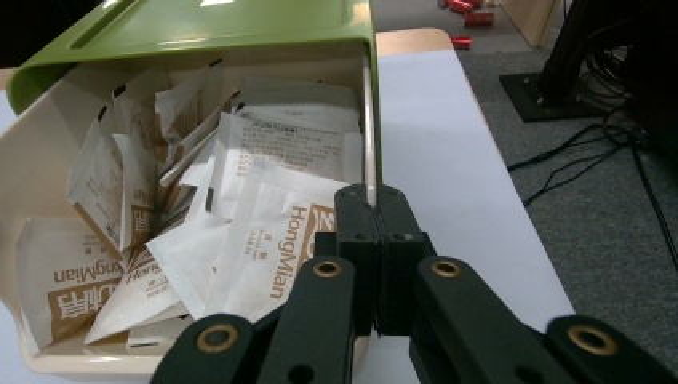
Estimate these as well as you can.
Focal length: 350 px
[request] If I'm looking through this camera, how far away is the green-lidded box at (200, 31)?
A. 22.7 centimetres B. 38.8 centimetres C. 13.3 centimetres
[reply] C
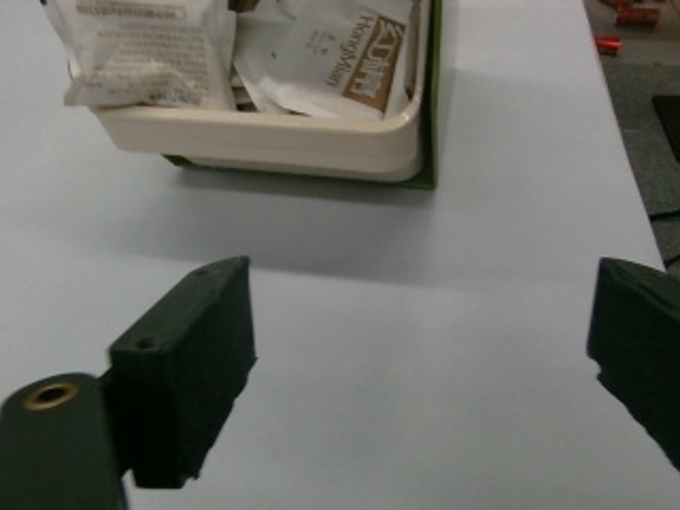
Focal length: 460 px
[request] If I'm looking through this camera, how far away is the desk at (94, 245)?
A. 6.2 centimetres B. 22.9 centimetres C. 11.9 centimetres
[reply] B
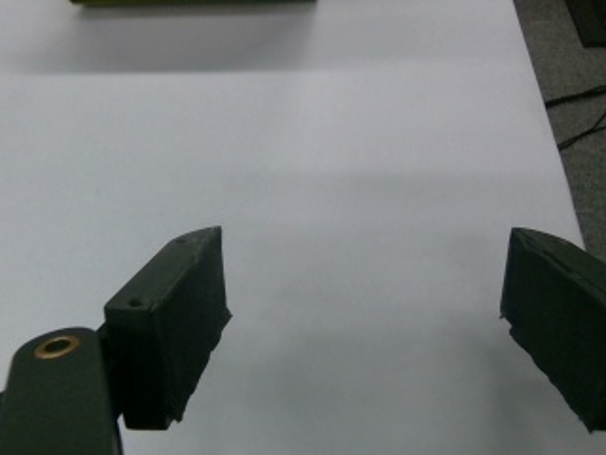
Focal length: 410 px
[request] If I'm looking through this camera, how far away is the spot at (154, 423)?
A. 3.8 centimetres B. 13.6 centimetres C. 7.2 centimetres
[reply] C
